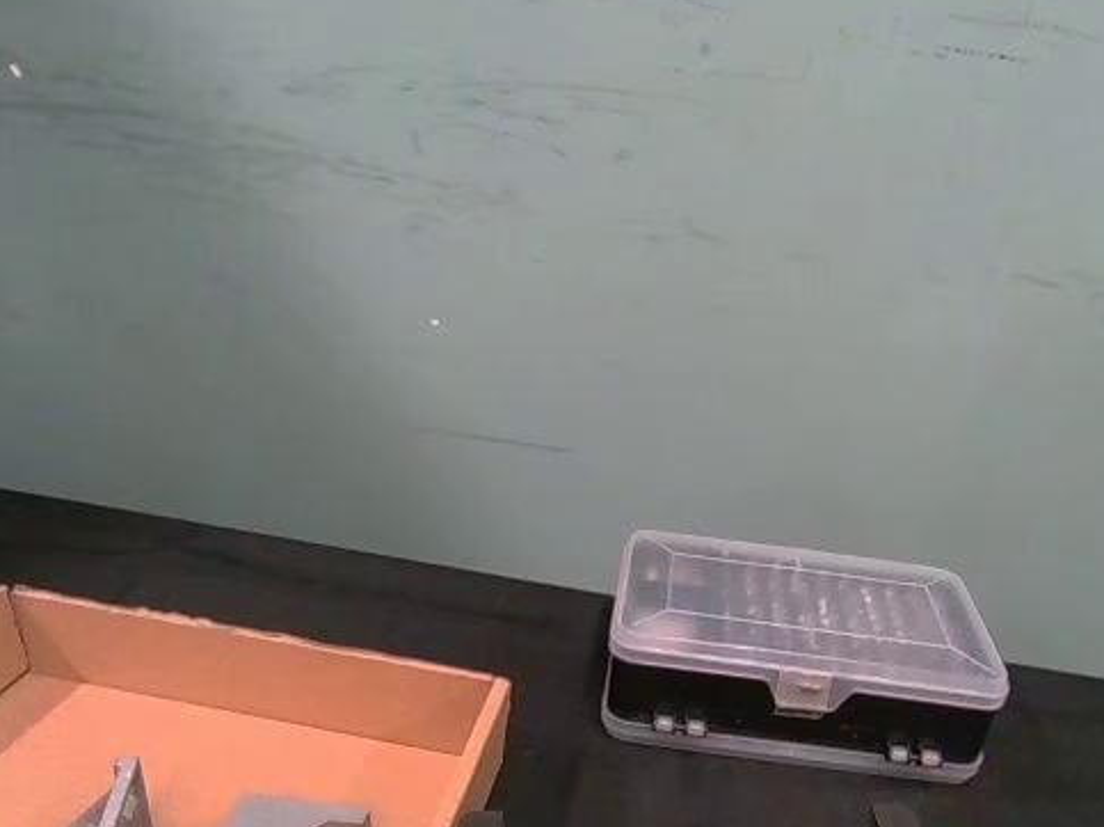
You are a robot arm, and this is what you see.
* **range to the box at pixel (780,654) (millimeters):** 347
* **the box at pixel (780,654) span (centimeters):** 15.5
